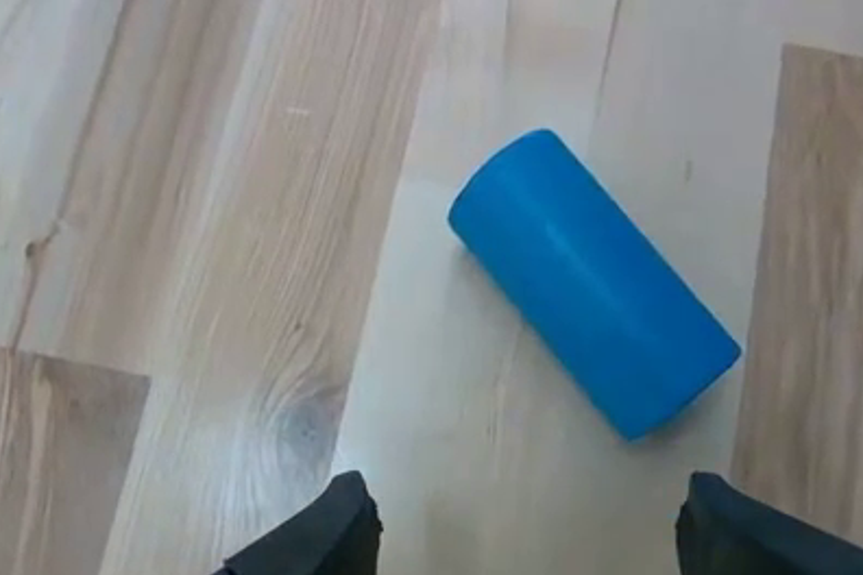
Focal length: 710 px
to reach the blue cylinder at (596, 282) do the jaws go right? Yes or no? yes
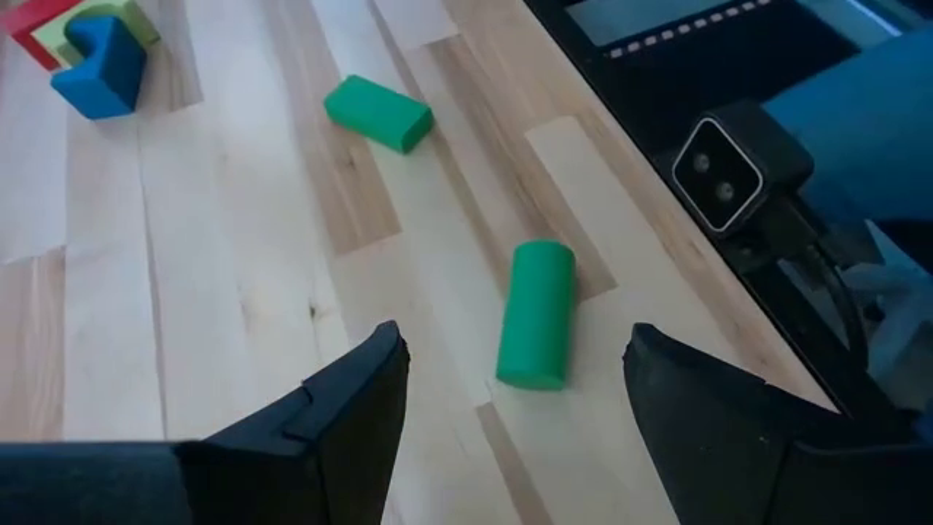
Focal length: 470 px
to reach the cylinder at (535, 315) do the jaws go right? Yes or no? yes
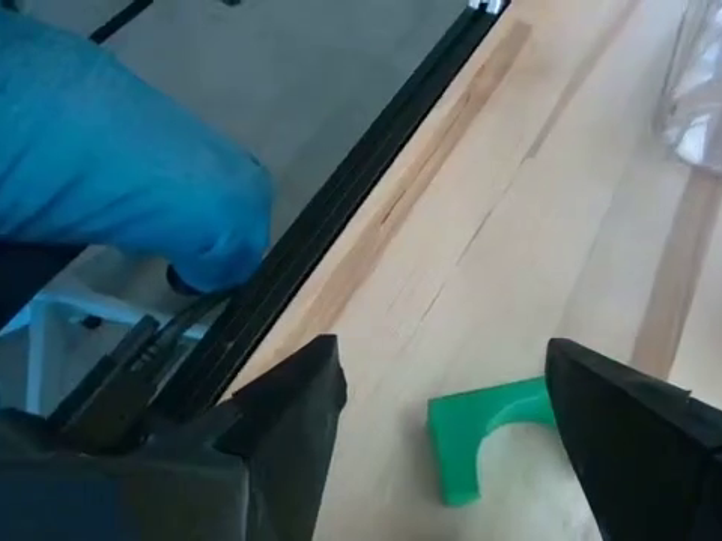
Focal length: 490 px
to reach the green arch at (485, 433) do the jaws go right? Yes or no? yes
